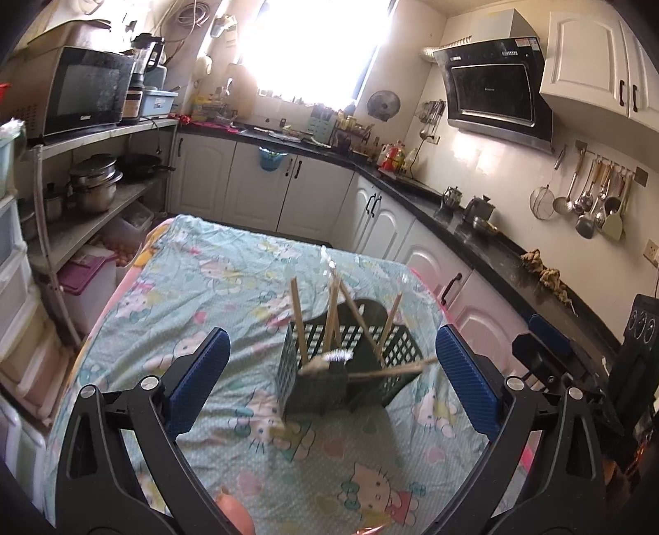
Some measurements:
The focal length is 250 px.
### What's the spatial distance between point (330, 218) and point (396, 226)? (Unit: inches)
31

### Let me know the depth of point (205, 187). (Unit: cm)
151

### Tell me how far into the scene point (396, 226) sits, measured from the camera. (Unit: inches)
45

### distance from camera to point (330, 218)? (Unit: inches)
72

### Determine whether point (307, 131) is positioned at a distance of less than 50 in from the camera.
No.

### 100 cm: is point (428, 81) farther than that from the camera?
Yes.

